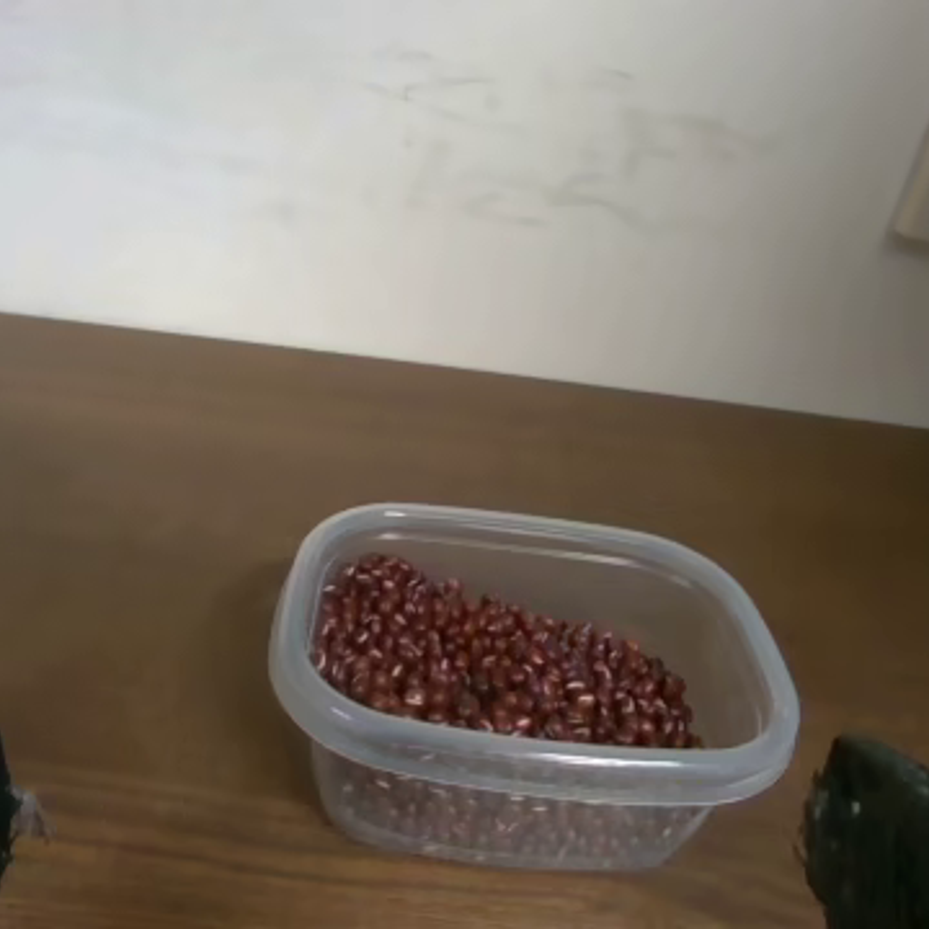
What's the container at x=483, y=798's width? Use inches.
6.0 inches
distance from camera to the container at x=483, y=798? Use inches.
9.5 inches
